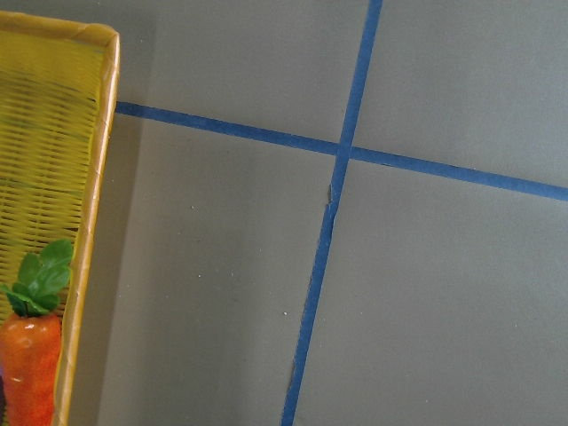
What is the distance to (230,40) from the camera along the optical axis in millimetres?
331

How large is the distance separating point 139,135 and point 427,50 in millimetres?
241

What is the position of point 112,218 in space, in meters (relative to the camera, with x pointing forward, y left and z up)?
(0.342, 0.144, -0.006)

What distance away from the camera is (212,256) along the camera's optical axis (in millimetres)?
341

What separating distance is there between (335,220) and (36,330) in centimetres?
24.5

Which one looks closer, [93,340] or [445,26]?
[445,26]

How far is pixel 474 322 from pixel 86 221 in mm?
310

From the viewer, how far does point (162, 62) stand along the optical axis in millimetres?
334

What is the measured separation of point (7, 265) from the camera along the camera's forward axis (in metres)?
0.342

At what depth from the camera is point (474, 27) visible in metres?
0.322

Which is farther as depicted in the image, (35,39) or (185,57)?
(185,57)

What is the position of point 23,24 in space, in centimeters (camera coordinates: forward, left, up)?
(27.7, 17.8, 12.7)

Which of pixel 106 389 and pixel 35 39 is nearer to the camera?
pixel 35 39

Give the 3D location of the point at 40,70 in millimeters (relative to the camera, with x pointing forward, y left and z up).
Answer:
(326, 195, 113)

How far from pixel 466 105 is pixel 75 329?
34.0cm

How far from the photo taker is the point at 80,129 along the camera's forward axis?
33.5 centimetres

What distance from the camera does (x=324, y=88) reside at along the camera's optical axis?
1.084 ft

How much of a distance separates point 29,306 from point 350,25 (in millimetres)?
331

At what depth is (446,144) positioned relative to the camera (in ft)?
1.077

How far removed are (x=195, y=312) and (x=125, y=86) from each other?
7.71 inches

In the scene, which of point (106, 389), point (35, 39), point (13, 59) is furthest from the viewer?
point (106, 389)

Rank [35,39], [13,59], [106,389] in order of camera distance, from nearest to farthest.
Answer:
[35,39] < [13,59] < [106,389]

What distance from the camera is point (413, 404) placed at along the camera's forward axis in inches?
13.42
